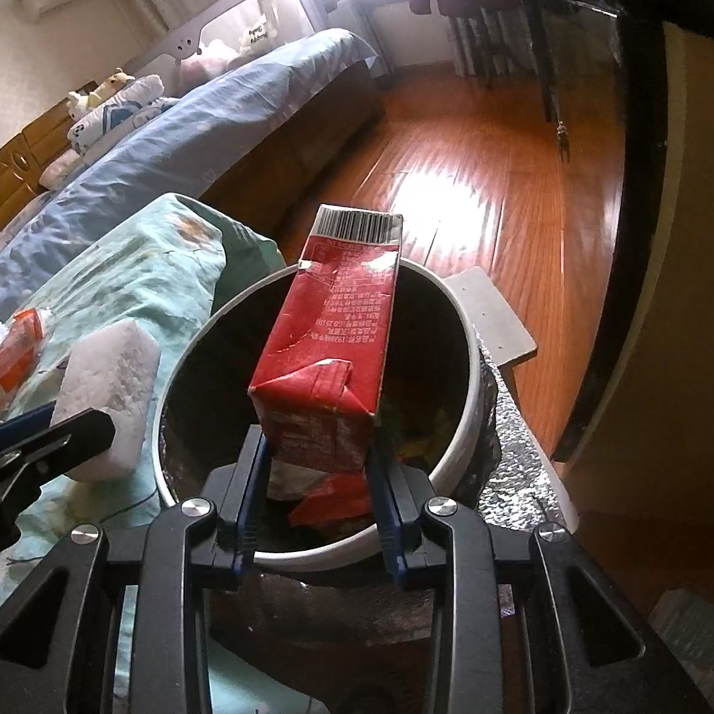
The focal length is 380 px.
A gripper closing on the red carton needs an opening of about 1.2 in.
